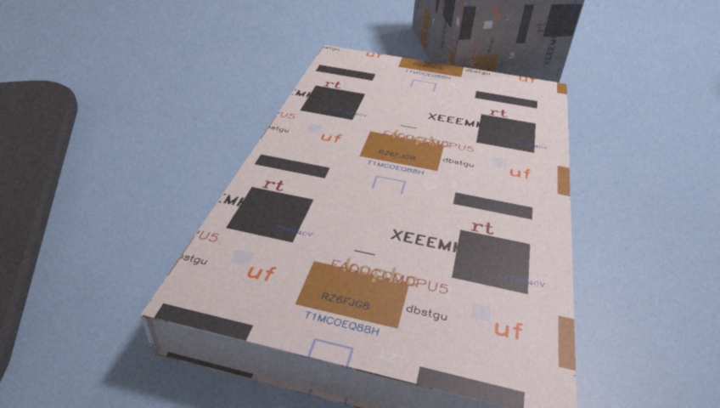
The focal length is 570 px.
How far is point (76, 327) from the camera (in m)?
0.222
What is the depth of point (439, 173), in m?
0.265
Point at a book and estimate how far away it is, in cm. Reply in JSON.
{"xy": [390, 244], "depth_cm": 22.9}
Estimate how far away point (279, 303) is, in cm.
20.5
